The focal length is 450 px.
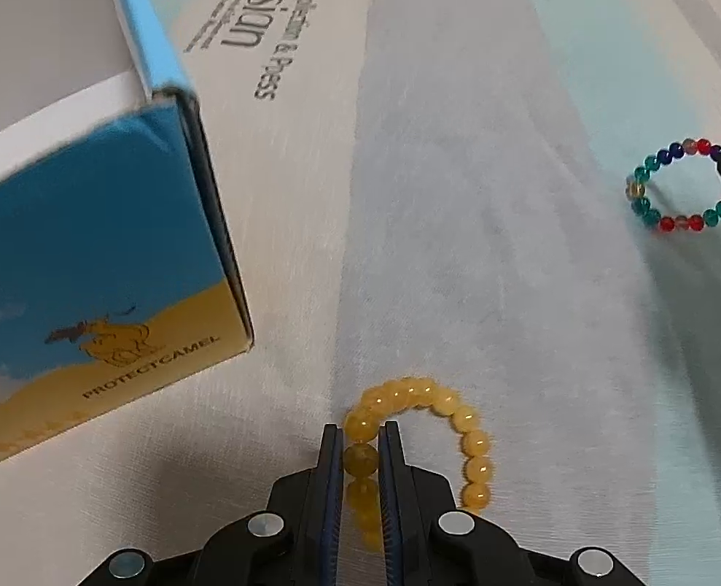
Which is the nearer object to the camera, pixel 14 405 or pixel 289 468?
pixel 14 405

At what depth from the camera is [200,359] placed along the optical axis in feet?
0.51

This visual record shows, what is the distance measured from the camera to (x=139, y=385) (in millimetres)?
147

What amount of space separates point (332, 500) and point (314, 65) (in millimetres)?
251

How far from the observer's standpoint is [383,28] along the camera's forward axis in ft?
0.94

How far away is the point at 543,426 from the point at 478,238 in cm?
8.7

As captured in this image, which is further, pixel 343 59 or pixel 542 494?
pixel 343 59

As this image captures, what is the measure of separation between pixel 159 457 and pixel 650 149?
340 mm

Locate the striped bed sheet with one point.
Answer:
[509,292]

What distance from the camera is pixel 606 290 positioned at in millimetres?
194

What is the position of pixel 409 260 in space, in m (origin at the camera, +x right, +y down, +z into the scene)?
(0.021, -0.014, 0.189)

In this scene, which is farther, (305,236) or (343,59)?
(343,59)

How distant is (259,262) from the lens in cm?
18.6

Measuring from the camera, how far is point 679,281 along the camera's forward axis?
20.3cm

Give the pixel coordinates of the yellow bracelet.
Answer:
[458,425]

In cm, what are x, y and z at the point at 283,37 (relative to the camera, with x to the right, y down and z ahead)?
(-5.2, -17.8, 27.2)

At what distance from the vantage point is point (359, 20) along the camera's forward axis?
28.9cm

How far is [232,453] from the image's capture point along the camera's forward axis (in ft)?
0.49

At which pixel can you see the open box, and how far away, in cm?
(20, 263), 7.3 cm

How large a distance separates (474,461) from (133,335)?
0.403 ft
